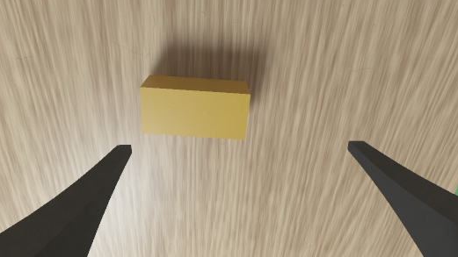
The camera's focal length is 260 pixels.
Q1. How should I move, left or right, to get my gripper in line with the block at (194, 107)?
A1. left

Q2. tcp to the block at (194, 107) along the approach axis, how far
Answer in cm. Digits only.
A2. 6.2

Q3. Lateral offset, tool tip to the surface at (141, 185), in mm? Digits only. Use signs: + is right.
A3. -82

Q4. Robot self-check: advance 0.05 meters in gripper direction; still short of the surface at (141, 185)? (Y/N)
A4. Y

